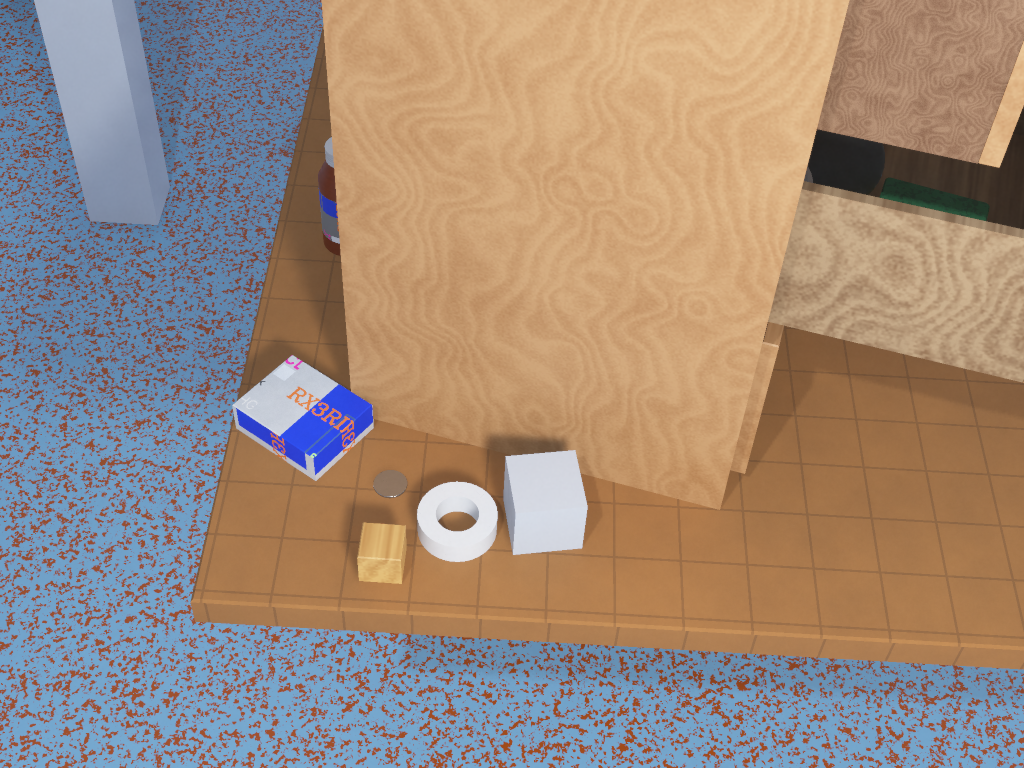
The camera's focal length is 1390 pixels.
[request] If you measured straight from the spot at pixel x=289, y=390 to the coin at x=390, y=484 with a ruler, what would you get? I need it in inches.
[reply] 4.3
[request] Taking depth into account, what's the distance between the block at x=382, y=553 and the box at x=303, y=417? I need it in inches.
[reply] 5.6
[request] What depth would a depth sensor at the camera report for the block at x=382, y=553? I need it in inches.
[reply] 38.7
